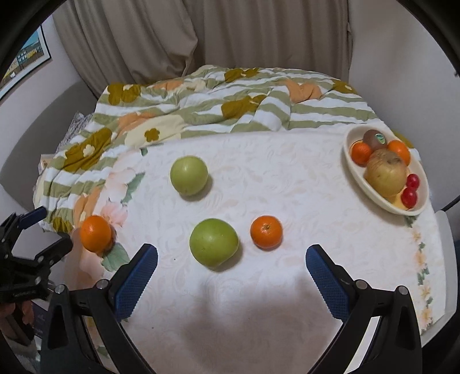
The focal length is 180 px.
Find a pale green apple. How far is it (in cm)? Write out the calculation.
Pixel: (189, 175)
Edges: (183, 156), (195, 196)
Apparent size = sqrt((195 - 183)**2 + (196 - 156)**2) = 42 px
Real size ~ 5.7 cm
Distance = focal length * real size / apparent size = 180 * 5.7 / 42 = 24.4 cm
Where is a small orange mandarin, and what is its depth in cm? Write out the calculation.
Pixel: (266, 232)
Edges: (250, 233), (283, 233)
Apparent size = 283 - 250 = 33 px
Real size ~ 3.6 cm
Distance = focal length * real size / apparent size = 180 * 3.6 / 33 = 19.6 cm
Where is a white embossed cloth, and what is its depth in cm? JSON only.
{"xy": [287, 201], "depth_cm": 22.9}
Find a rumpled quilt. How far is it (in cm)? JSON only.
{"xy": [201, 109], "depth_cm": 69.8}
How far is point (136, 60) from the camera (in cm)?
86.2
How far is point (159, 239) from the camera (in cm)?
22.5
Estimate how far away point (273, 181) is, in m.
0.250
